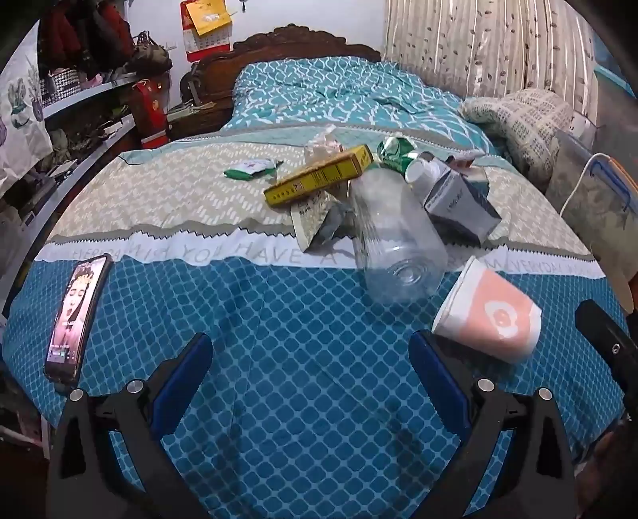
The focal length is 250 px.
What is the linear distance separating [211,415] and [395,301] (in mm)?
169

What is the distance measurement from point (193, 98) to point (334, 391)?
89.61 inches

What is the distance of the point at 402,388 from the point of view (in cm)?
15.4

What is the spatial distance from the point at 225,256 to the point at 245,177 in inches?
6.57

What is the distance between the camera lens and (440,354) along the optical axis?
3.53 inches

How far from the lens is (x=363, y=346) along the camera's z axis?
17.8 cm

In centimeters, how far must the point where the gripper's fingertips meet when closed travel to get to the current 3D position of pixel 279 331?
6.4

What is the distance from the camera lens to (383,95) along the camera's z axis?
0.948m

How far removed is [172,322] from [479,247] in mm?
340

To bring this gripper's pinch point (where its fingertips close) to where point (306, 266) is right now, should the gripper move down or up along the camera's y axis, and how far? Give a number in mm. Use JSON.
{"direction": "up", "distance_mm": 38}

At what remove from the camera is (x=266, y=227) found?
0.268 m

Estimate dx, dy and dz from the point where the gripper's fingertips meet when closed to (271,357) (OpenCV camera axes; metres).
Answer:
(-0.031, 0.031, 0.042)

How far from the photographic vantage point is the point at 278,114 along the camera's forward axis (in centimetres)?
70.0

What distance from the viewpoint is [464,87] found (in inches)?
42.58

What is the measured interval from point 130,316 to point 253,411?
6.05 inches

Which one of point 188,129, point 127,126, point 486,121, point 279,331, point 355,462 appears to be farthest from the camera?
point 188,129

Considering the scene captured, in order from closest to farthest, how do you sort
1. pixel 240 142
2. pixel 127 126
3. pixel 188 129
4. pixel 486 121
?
pixel 240 142 → pixel 486 121 → pixel 127 126 → pixel 188 129

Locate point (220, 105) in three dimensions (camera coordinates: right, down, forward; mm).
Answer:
(-700, -1226, 1436)

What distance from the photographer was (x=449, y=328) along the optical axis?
15.0cm

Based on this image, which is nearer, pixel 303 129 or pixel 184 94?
pixel 303 129

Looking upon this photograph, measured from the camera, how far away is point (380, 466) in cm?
11.8

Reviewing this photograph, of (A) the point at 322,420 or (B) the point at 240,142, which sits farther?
(B) the point at 240,142

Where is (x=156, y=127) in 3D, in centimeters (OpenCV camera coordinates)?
(-117.9, -105.8, 132.1)

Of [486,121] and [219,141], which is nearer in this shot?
[219,141]

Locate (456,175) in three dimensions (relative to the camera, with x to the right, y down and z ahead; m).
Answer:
(0.123, -0.080, 0.174)

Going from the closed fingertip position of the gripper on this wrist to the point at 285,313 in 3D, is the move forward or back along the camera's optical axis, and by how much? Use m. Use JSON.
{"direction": "forward", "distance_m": 0.067}

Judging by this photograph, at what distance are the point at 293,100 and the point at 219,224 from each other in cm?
93.5
